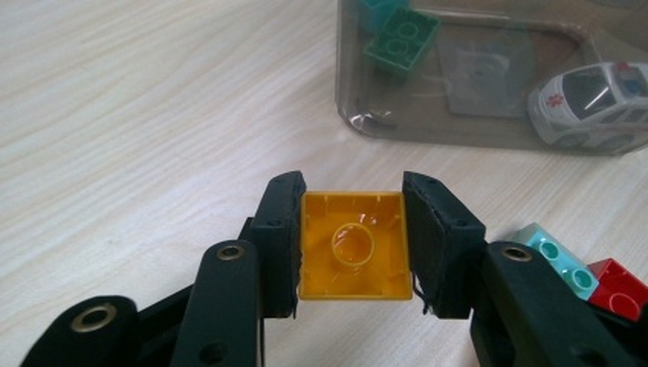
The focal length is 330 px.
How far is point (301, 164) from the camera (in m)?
0.196
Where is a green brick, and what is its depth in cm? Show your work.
Location: (399, 40)
Edge pixels: (385, 24), (422, 52)
Apparent span = sqrt((422 - 385)**2 + (52 - 24)**2) = 46 px
True span ~ 3.1 cm
Depth = focal length * true span / apparent span = 330 * 3.1 / 46 = 22.2 cm
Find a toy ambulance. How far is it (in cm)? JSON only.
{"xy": [593, 101], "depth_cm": 18.5}
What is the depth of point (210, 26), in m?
0.245
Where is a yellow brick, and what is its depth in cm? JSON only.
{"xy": [352, 245], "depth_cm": 8.9}
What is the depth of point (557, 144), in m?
0.203
